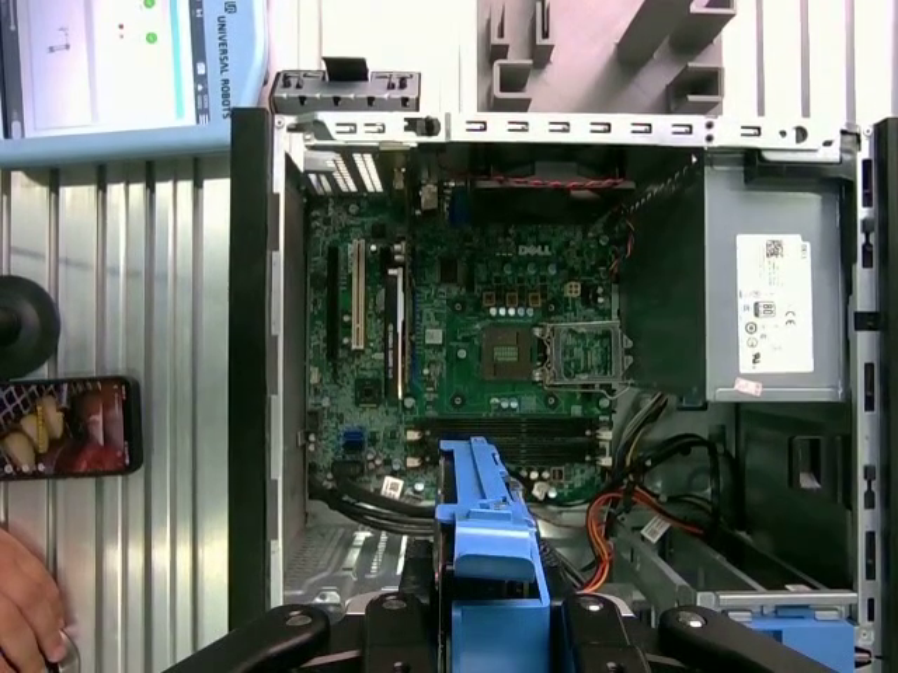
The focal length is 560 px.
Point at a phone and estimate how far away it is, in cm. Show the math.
Pixel: (63, 426)
Opposite edges: (67, 379), (72, 477)
Size in pixels = √((72 - 67)² + (477 - 379)²) = 98 px
Physical size ≈ 7.9 cm
Depth = focal length · physical size / size in pixels = 560 · 7.9 / 98 = 45.1 cm
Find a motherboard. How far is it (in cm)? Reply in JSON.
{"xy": [459, 325], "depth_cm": 44.4}
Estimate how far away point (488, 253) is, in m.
0.446
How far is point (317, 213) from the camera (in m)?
0.442
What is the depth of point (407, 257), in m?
0.379
